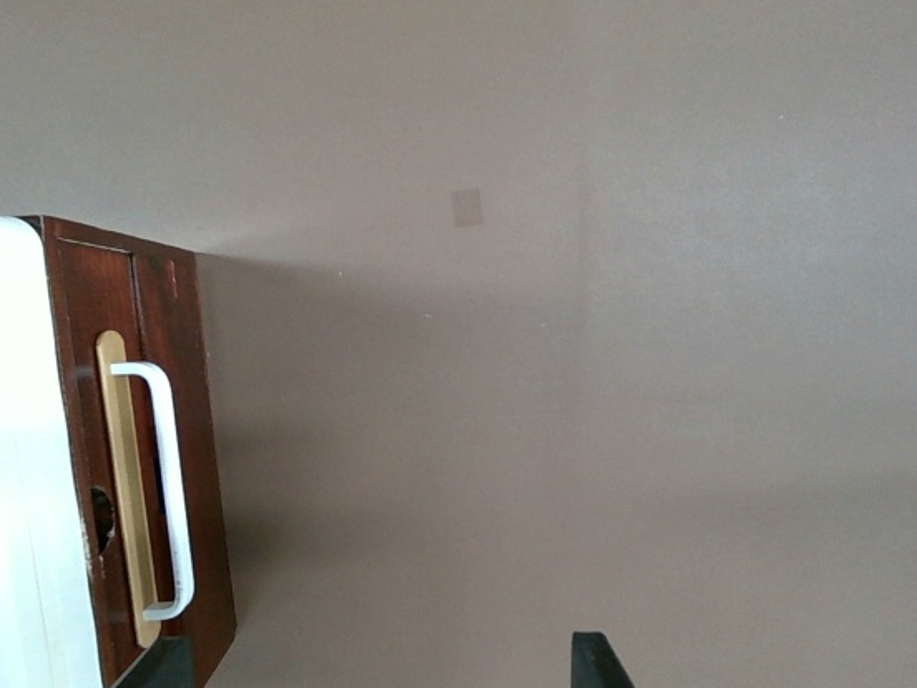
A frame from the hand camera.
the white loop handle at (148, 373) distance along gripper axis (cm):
25.0
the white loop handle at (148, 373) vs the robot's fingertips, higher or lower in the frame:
higher
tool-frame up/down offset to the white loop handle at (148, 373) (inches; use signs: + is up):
1.3
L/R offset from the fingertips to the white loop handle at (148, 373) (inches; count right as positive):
-6.3
